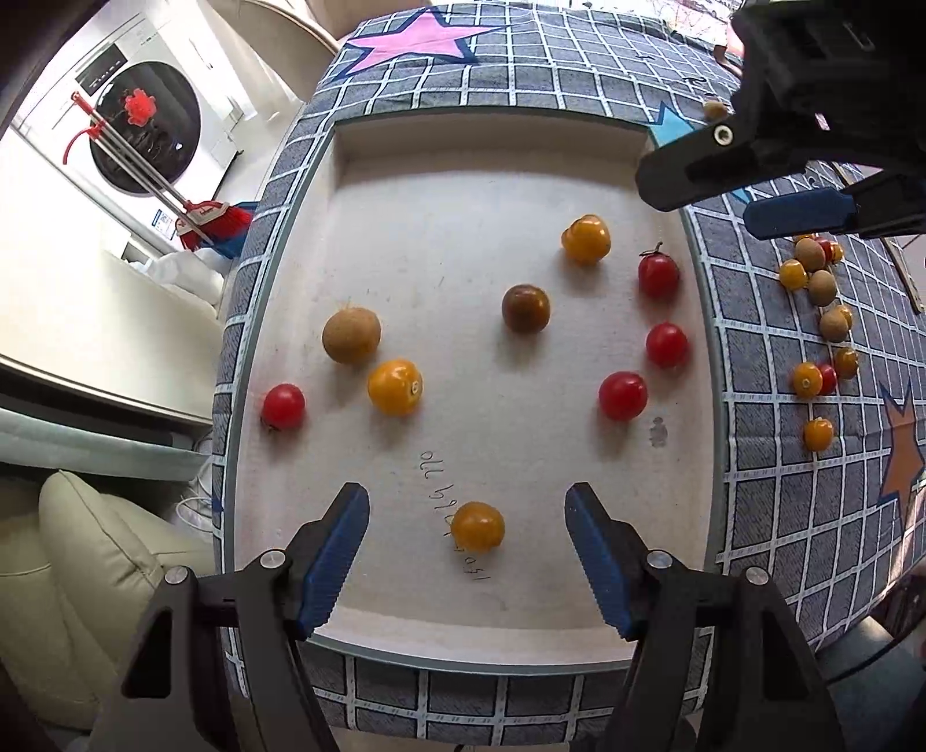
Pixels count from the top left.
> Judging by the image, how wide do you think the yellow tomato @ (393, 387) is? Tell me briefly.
roughly 2.4 centimeters
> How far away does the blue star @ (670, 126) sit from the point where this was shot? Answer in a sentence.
The blue star @ (670, 126) sits about 20.2 centimeters away.
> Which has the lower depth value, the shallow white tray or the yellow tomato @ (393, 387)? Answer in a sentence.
The yellow tomato sits closer.
